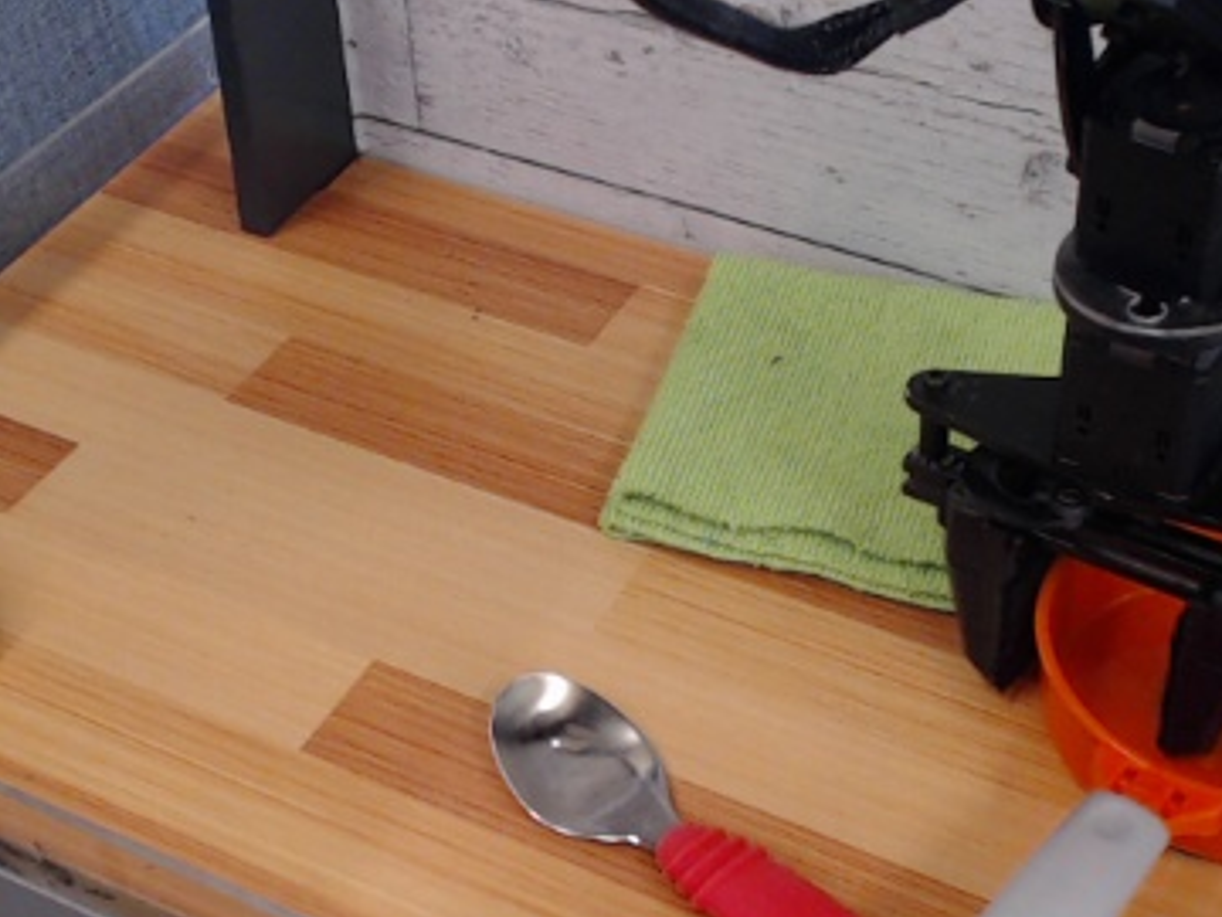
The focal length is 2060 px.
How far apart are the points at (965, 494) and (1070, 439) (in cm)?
3.1
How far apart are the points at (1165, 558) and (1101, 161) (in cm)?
9.0
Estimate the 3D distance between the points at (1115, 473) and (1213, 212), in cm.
6.4
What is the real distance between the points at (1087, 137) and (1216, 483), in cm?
7.9
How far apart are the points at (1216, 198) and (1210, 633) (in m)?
0.094
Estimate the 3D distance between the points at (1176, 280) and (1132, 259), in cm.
0.9
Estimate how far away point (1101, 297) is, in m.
0.372
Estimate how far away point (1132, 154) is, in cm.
35.5
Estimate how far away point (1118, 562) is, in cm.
42.1
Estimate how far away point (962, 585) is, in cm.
43.9
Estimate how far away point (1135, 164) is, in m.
0.355
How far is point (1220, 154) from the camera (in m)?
0.343
